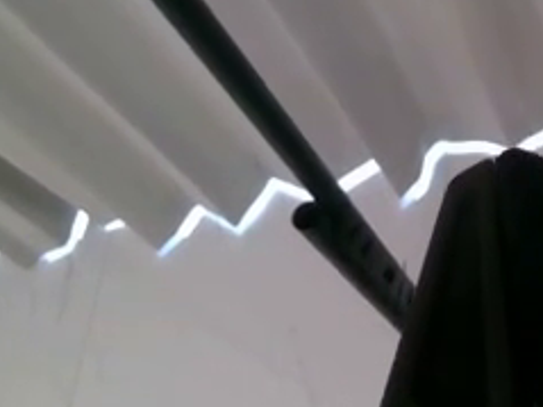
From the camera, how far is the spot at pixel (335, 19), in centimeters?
Roughly 113.4 centimeters from the viewpoint.
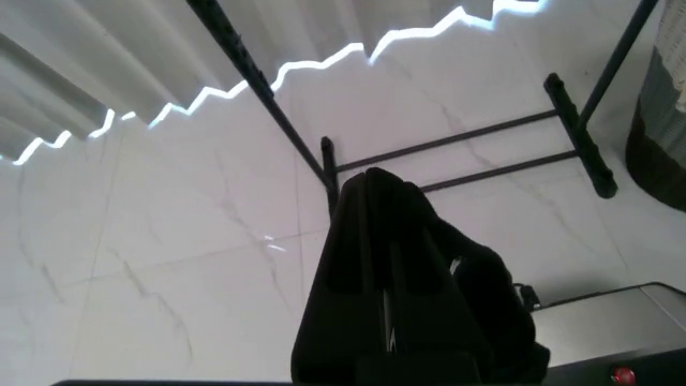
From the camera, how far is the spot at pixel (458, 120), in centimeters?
Roughly 110.0 centimeters from the viewpoint.
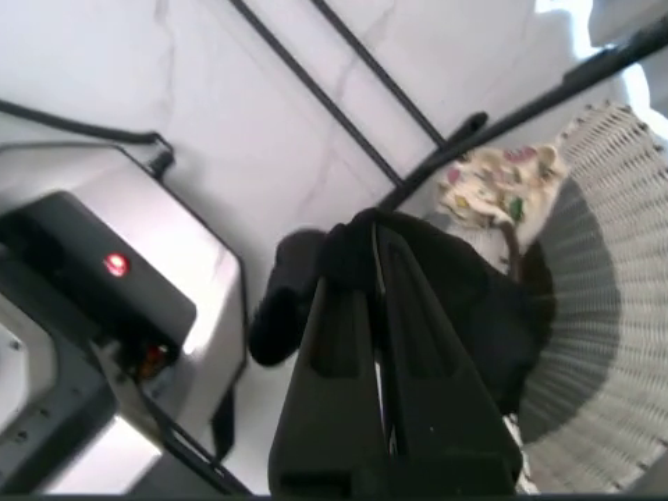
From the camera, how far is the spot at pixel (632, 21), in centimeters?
Roughly 101.1 centimeters from the viewpoint.
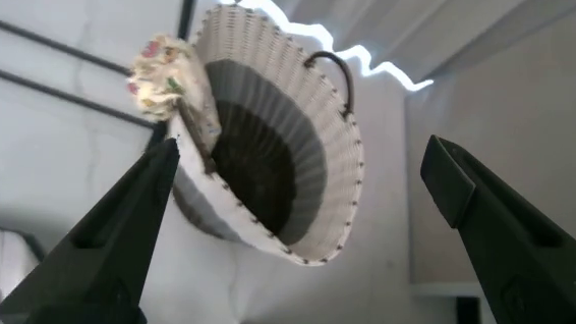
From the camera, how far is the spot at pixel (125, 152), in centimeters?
Roughly 91.1 centimeters from the viewpoint.
